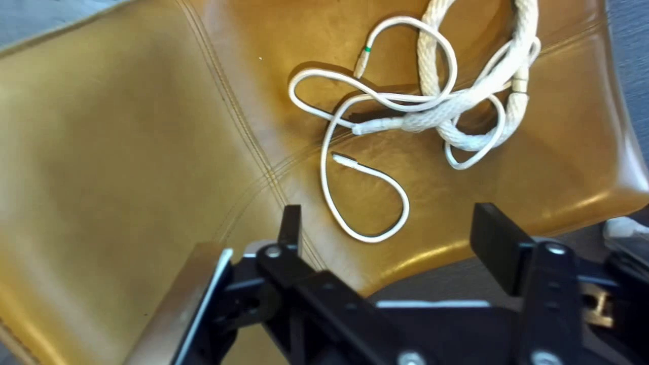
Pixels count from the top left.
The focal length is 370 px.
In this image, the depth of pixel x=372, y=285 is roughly 49 centimeters.
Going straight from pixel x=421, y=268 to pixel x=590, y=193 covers 22 centimeters.
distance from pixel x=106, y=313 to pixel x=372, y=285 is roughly 34 centimeters
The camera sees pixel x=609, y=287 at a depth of 11 centimeters.
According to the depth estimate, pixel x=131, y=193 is 25 centimeters from the camera.
